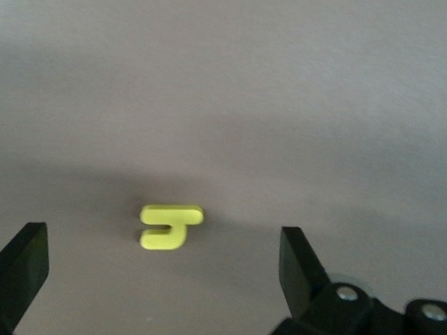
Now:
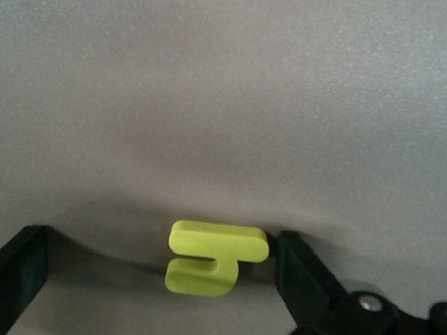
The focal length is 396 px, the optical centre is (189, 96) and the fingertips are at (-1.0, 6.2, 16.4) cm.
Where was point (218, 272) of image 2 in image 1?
[174, 233]
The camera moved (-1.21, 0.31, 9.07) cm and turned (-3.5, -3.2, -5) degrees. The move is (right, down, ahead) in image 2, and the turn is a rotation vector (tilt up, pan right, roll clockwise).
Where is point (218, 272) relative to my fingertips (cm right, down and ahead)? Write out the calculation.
Same point in image 1: (174, 233)
Lens distortion: small
Corrected for the turn = (174, 233) rotated by (3.5, 3.2, 5) degrees = (186, 205)
Shift in y = 205 − 272 = -67 px
Pixels from centre = 205 − 96 = 109 px
Depth = (focal length × move down − pixels from centre × move ahead) / shift = (396 × 0.31 − 109 × 9.07) / (-67) = (122.76 − 988.63) / (-67) = -865.87 / (-67) = 12.9 cm
Right of the camera = (x − centre x) × depth / focal length = (218 − 189) × 12.9 / 396 = 0.9 cm
Down from the camera = (y − centre y) × depth / focal length = (272 − 96) × 12.9 / 396 = 5.7 cm
From the fingertips = (right, down, depth) − fingertips = (0.9, 5.7, 12.9) − (-1.0, 6.2, 16.4) = (1.9, -0.5, -3.5) cm
Between the fingers? maybe
